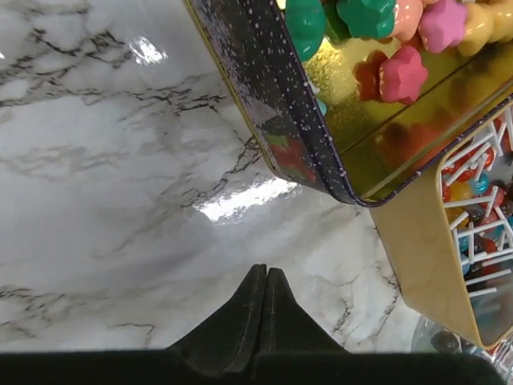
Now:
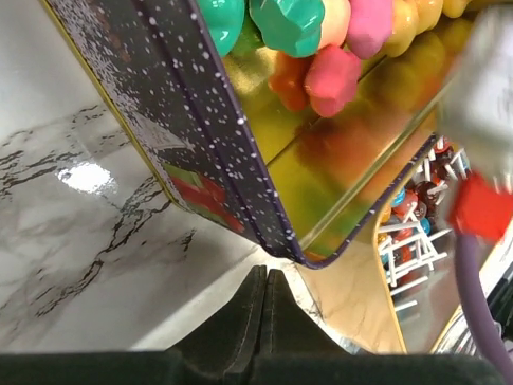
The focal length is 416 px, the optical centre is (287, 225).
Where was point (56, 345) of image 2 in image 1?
[189, 234]
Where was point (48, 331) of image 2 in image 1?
[185, 221]
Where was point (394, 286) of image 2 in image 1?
[472, 273]
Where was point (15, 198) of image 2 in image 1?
[182, 119]
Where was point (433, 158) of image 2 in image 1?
out of view
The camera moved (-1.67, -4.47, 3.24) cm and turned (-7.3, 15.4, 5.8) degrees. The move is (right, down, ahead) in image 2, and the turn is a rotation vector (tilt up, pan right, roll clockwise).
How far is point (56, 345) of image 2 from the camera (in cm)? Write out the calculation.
Match in image 1: (189, 234)
Lens distortion: small
Corrected for the turn = (189, 234) rotated by (7.3, -15.4, -5.8) degrees = (58, 196)
Parallax in y = 196 - 345 = -149 px
Pixels from centre = 196 - 225 = -29 px
Depth = (focal length * move down - pixels from centre * move ahead) / parallax = (416 * (-4.47) - (-29) * 3.24) / (-149) = (-1859.52 - (-93.96)) / (-149) = -1765.56 / (-149) = 11.8 cm
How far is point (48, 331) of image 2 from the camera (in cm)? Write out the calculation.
Match in image 1: (185, 221)
Lens distortion: small
Corrected for the turn = (185, 221) rotated by (7.3, -15.4, -5.8) degrees = (51, 182)
Parallax in y = 182 - 331 = -149 px
Pixels from centre = 182 - 225 = -43 px
Depth = (focal length * move down - pixels from centre * move ahead) / parallax = (416 * (-4.47) - (-43) * 3.24) / (-149) = (-1859.52 - (-139.32)) / (-149) = -1720.2 / (-149) = 11.5 cm
